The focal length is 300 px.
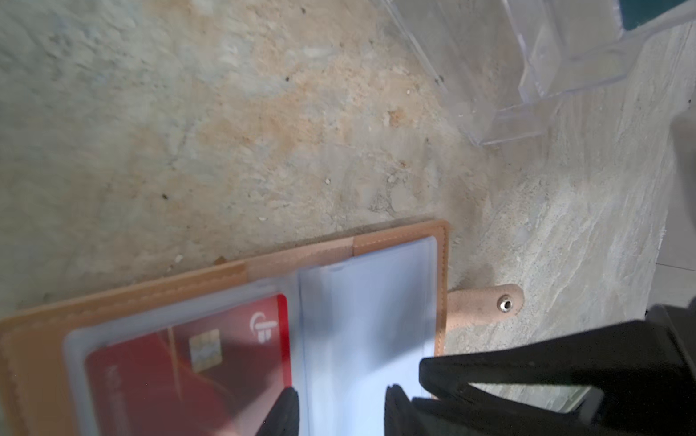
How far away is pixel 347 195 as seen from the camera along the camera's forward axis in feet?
0.393

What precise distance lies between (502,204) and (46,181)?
0.672 ft

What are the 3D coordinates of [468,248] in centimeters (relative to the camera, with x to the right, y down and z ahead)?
(6.9, 1.7, 17.2)

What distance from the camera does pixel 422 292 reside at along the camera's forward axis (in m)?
0.148

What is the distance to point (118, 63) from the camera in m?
0.075

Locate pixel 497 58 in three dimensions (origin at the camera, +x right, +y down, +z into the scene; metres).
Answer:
(0.079, -0.078, 0.163)

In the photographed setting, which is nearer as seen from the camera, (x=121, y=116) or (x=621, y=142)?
(x=121, y=116)

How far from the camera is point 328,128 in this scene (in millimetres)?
111

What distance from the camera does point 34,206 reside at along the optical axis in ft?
0.228

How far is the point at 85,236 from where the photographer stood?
0.075 m

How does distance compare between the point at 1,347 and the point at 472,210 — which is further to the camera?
the point at 472,210

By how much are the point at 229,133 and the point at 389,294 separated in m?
0.091

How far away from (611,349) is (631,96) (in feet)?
0.968

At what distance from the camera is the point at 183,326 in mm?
89

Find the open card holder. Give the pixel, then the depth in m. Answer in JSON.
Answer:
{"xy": [390, 238], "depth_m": 0.135}

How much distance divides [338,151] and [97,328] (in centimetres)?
9.0

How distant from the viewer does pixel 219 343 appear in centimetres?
9.5

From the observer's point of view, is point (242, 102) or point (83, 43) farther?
point (242, 102)
